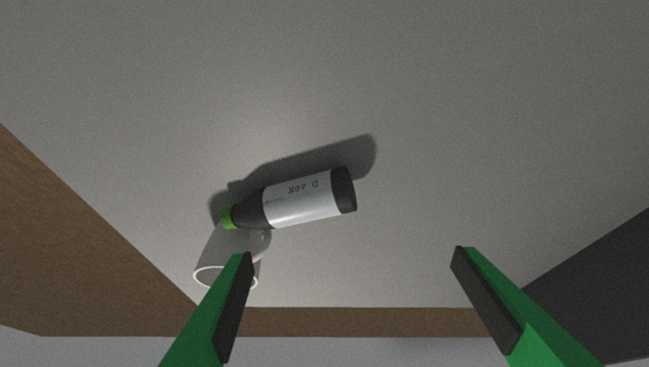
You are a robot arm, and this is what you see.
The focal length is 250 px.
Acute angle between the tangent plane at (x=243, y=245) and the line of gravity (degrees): 5
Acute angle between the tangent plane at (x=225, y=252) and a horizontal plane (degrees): 87
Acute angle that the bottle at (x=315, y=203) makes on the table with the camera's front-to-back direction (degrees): 70
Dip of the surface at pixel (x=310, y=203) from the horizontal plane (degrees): 34
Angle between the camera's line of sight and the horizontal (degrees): 43
